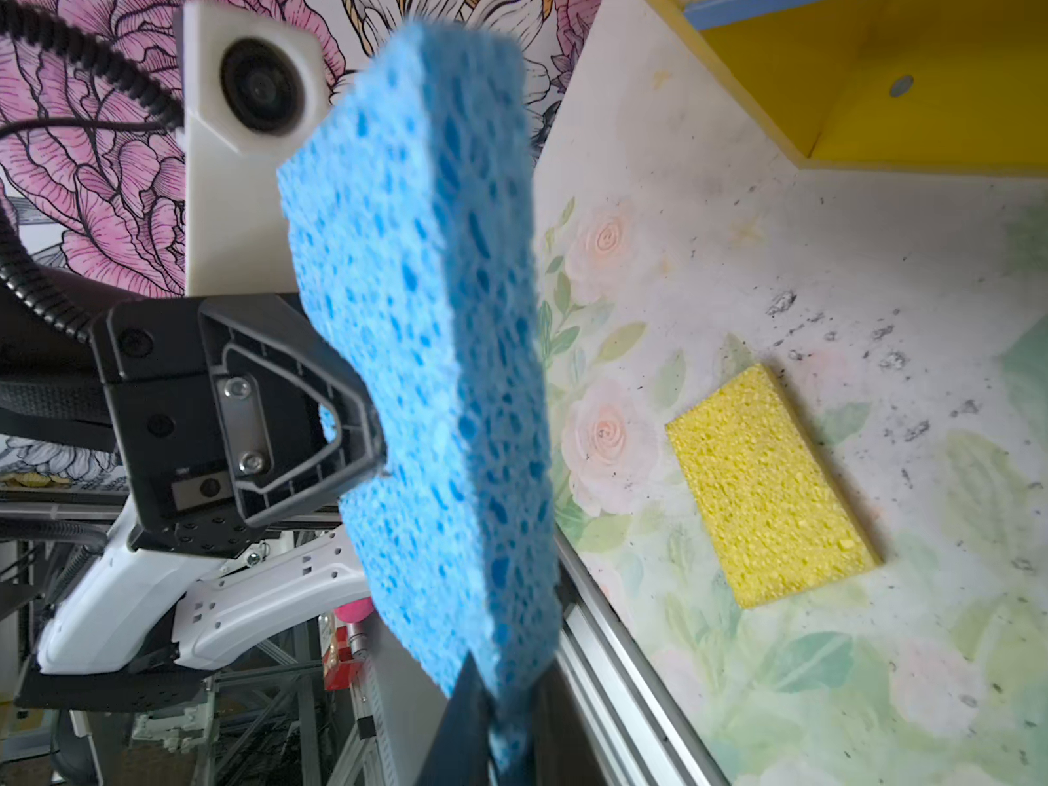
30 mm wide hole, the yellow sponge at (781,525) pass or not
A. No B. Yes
A. No
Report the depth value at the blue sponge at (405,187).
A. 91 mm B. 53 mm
B. 53 mm
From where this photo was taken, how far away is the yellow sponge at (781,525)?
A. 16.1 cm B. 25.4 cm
B. 25.4 cm
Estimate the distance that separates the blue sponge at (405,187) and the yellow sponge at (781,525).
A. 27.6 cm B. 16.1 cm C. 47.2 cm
A. 27.6 cm
